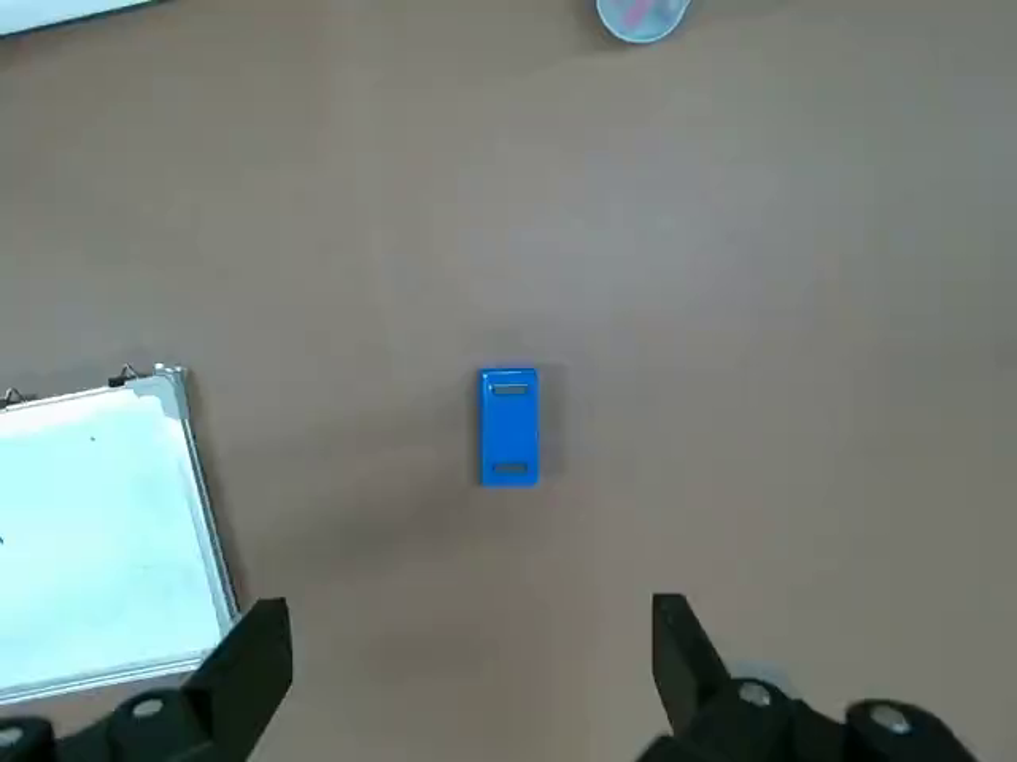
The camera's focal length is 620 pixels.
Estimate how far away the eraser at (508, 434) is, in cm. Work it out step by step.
Physical span ≈ 10.8 cm
Edges: (508, 369), (508, 486)
Apparent span = 486 - 369 = 117 px
Depth = focal length · physical span / apparent span = 620 · 10.8 / 117 = 57.2 cm
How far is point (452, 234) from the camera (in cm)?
57.5
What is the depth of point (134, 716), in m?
0.09
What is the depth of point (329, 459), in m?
0.60
